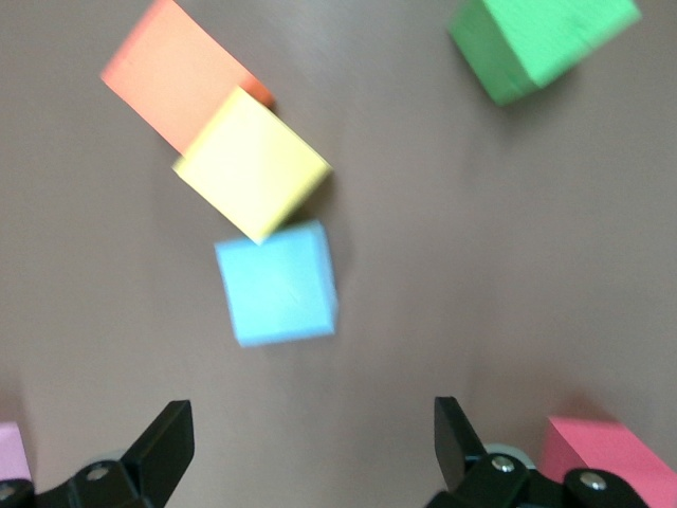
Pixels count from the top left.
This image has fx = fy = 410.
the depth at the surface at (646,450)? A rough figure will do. About 285 mm
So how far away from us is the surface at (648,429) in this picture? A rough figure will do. About 318 mm
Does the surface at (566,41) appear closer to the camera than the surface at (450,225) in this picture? Yes
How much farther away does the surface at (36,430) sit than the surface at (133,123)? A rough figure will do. About 51 mm
